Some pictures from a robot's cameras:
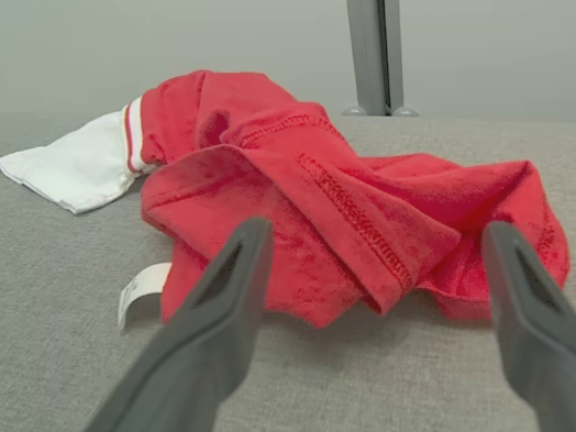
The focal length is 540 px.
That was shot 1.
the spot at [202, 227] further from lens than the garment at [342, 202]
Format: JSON {"value": true}
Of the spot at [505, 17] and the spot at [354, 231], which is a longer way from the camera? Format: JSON {"value": "spot at [505, 17]"}
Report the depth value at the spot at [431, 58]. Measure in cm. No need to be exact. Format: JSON {"value_cm": 66}
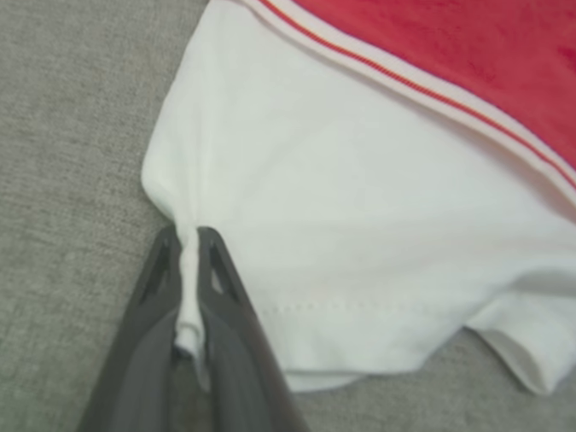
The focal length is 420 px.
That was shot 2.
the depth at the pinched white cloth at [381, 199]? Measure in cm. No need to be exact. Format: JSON {"value_cm": 12}
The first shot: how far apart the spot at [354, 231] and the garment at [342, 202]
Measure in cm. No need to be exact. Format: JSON {"value_cm": 1}
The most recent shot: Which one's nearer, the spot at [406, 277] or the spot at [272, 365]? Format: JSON {"value": "spot at [272, 365]"}
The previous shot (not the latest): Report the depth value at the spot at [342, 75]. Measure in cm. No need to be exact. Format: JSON {"value_cm": 72}
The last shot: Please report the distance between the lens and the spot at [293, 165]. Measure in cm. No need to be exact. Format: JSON {"value_cm": 12}
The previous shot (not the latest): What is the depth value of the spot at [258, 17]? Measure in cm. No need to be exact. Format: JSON {"value_cm": 72}
